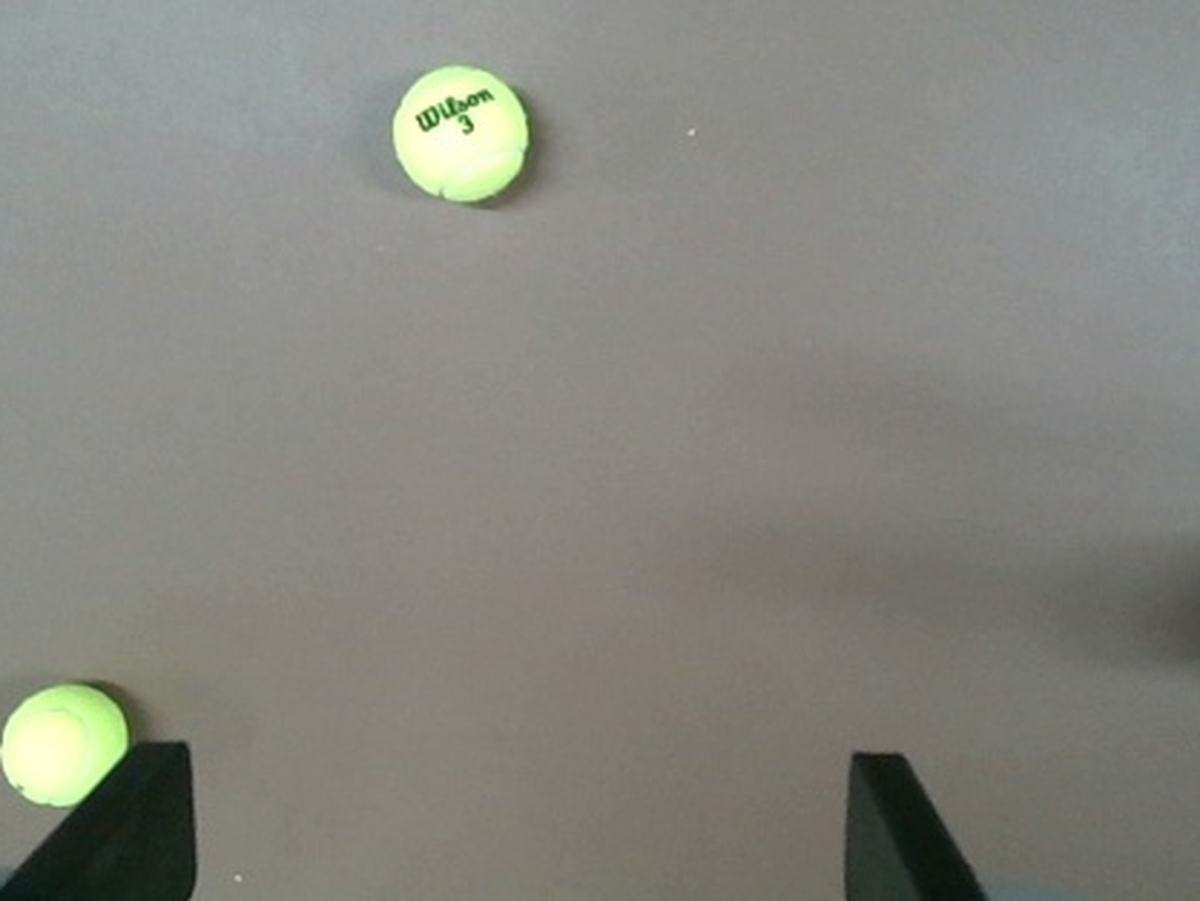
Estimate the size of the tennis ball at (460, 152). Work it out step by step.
Real size ≈ 6.7 cm
Opposite edges: (460, 67), (460, 202)
Apparent size = 202 - 67 = 135 px
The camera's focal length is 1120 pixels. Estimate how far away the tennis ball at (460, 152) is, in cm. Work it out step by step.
Depth = focal length · real size / apparent size = 1120 · 6.7 / 135 = 55.6 cm
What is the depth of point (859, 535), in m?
0.647
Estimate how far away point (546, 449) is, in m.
0.641
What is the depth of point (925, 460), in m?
0.639
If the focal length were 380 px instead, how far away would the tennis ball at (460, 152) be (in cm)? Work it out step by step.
Depth = focal length · real size / apparent size = 380 · 6.7 / 135 = 18.9 cm
